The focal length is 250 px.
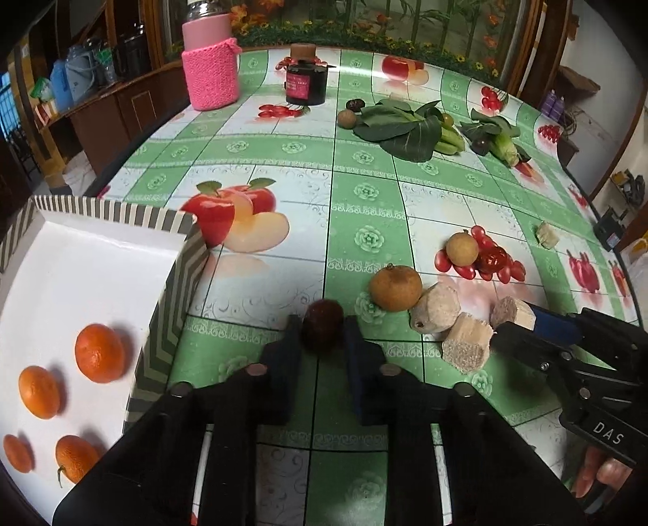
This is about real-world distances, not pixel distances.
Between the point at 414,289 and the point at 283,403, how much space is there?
0.285ft

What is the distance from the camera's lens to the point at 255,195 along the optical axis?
183mm

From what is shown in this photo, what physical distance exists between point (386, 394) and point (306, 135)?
0.816 ft

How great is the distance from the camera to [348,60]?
0.340 m

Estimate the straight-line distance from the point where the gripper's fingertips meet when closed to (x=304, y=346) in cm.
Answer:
1.3

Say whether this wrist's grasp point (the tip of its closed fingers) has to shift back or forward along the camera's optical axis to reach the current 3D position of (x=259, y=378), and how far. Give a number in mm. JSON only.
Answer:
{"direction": "back", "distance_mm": 56}

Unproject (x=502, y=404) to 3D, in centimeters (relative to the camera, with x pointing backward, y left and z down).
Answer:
(-10.6, -11.2, 8.7)

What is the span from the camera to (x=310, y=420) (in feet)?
0.338

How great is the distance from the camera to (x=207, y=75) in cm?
23.6

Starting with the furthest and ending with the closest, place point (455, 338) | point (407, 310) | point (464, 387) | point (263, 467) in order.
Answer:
point (407, 310) > point (455, 338) > point (263, 467) > point (464, 387)

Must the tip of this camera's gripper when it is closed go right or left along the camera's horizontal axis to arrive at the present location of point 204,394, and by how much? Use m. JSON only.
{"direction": "left", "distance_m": 0.039}

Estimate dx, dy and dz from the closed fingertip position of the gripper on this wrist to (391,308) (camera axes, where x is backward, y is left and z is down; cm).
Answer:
(0.2, -3.7, -1.1)

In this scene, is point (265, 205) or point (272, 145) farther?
point (272, 145)

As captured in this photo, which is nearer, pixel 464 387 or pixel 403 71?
pixel 464 387

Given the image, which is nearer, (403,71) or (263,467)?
(263,467)

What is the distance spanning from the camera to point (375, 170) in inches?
8.34

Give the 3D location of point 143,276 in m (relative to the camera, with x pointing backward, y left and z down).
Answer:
(-0.132, 0.115, 0.008)

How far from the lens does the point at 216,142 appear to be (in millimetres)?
228

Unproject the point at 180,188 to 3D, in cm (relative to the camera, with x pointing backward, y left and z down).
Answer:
(-18.6, 12.2, -6.6)

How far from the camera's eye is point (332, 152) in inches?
8.80

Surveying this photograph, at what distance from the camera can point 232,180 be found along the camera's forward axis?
192 mm

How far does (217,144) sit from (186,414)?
252 mm

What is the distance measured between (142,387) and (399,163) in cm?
26.1

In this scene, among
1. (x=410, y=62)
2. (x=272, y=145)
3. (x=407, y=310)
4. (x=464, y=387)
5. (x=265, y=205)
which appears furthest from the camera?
(x=410, y=62)

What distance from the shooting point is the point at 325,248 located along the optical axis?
0.160 metres

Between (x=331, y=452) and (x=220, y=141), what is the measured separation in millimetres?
284

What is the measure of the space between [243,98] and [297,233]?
0.298m
